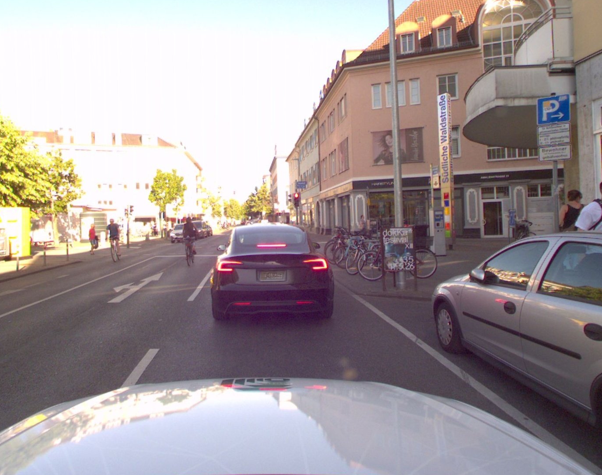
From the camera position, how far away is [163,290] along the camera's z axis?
916 centimetres

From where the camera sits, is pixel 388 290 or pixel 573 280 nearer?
pixel 573 280

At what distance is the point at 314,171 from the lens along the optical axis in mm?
42877

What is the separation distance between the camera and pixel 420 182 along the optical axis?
2680cm

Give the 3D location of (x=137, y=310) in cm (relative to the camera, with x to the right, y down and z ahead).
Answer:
(-284, 123, 704)

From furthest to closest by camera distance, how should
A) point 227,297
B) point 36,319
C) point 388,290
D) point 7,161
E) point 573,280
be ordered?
point 7,161 > point 388,290 > point 36,319 > point 227,297 > point 573,280

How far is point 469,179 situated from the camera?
26.1 metres

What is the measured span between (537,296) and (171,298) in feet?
21.0

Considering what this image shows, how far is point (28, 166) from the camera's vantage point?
65.2ft

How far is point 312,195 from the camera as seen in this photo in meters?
45.2

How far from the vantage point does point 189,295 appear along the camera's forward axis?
8.59 metres

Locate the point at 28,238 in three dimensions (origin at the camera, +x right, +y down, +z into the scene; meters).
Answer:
(-13.08, 0.04, 18.80)

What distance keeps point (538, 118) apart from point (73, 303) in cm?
873

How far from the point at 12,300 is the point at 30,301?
0.41m

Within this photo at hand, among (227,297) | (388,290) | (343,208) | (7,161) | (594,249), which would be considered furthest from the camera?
(343,208)

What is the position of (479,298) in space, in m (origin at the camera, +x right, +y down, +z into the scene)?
(1.64, 0.56, 4.28)

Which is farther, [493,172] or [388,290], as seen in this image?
[493,172]

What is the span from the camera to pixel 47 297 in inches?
336

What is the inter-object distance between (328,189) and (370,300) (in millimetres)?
28402

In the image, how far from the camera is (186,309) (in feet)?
24.0

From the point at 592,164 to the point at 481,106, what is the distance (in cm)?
232

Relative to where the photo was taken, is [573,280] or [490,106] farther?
[490,106]

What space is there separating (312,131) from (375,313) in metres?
39.1
